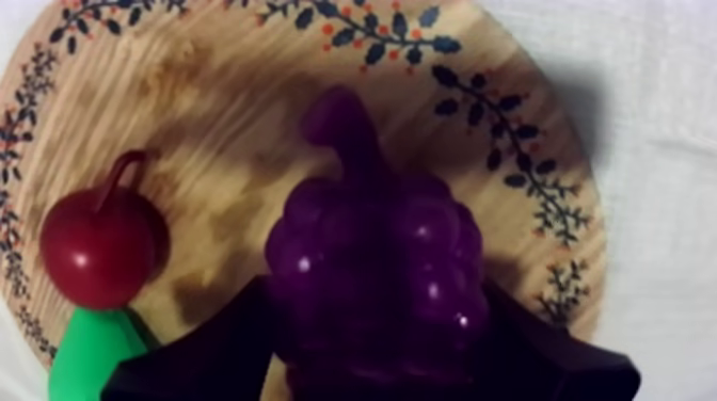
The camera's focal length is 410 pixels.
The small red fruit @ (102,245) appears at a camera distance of 12.8cm.
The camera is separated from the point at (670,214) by 14.4cm.
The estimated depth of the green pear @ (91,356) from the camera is 14.9cm.
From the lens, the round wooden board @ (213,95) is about 14.2cm away.
